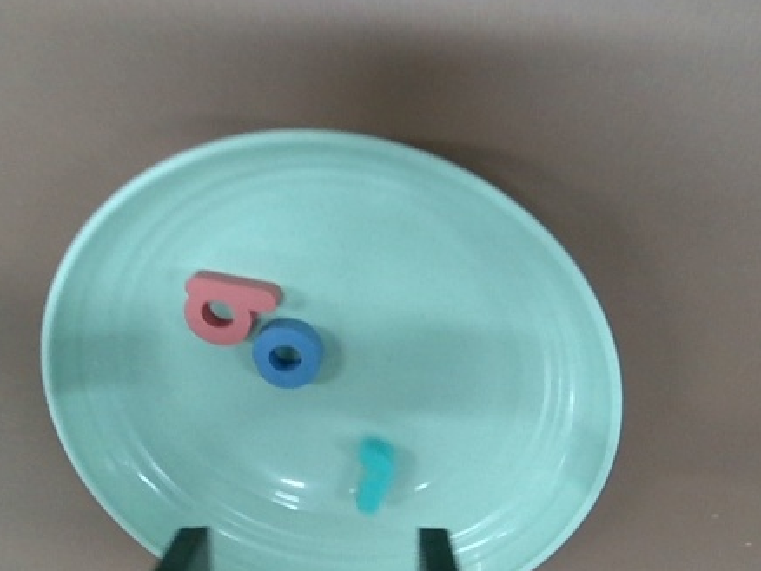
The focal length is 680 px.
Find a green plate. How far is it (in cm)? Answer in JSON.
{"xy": [487, 282], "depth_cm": 22.2}
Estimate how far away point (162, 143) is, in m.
0.221
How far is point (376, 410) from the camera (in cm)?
25.2
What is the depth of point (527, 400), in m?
0.239
